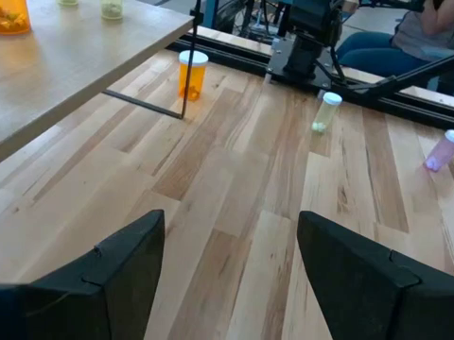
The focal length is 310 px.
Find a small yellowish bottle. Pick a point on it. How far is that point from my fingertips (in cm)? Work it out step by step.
Where the fingertips would meet: at (238, 226), depth ~ 11.0 cm
Small yellowish bottle: at (332, 99), depth ~ 46.6 cm
Ahead = object depth - fingertip depth = 46.6 - 11.0 = 35.6 cm
Right of the fingertips ~ 17.7 cm
Down from the fingertips ~ -13.1 cm
Total distance = sqrt(ahead**2 + right**2 + down**2) = sqrt(35.6**2 + 17.7**2 + (-13.1)**2) = 41.9 cm
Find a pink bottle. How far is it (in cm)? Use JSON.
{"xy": [449, 144], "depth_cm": 43.9}
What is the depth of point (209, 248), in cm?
30.9
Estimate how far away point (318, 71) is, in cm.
61.7
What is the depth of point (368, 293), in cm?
6.9
